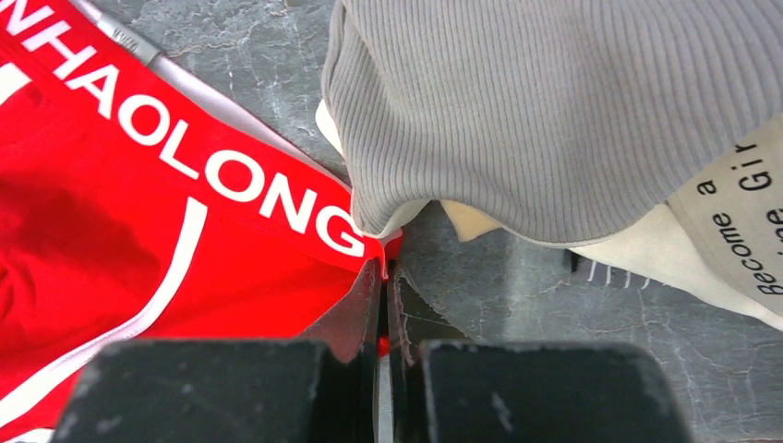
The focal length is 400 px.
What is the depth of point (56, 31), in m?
0.168
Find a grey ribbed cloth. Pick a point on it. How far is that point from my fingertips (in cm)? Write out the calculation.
Where the fingertips would meet: at (385, 267), depth ≈ 15.0 cm
Grey ribbed cloth: at (542, 110), depth ≈ 9.7 cm
Forward = object depth - fingertip depth = 9.7 - 15.0 = -5.3 cm
Right of the fingertips ≈ 3.9 cm
Down from the fingertips ≈ -4.4 cm
Distance = √(forward² + right² + down²) = √((-5.3)² + 3.9² + (-4.4)²) = 7.9 cm
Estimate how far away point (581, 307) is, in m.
0.149
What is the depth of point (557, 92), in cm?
9.5
